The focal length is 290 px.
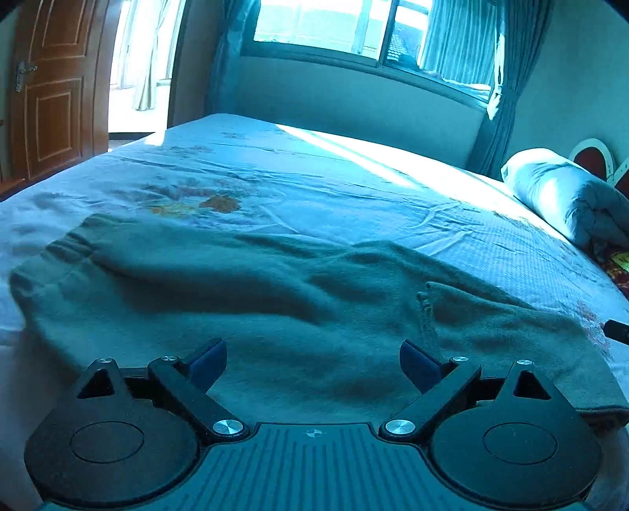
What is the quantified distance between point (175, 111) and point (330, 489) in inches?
81.11

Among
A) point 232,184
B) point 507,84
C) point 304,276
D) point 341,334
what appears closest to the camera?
point 341,334

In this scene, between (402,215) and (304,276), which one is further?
(402,215)

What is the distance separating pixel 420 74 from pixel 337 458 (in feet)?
6.659

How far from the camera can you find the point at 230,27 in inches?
45.50

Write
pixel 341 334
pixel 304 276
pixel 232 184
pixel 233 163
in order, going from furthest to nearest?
pixel 233 163 > pixel 232 184 > pixel 304 276 > pixel 341 334

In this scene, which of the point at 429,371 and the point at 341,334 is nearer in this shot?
the point at 429,371

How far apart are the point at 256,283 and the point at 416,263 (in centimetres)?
17.6

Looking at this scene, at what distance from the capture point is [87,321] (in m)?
0.152

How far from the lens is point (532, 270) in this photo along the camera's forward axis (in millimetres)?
421

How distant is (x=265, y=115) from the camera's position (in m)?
1.541

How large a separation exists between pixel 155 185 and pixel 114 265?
28.5 cm

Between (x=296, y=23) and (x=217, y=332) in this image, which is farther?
(x=296, y=23)

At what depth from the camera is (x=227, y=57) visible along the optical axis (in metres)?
1.254

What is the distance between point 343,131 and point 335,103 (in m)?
0.180

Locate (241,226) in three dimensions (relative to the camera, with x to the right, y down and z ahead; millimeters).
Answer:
(-92, -58, 358)

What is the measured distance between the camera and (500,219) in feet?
2.013

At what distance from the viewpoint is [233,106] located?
147.3 cm

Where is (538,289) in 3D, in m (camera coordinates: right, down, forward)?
(0.352, 0.026, 0.364)

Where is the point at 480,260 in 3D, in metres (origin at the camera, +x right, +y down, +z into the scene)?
(0.255, -0.020, 0.401)

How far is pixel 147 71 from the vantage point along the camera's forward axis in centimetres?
244.3

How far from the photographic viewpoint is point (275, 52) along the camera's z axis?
1.382 metres

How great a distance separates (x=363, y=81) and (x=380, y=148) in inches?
28.94
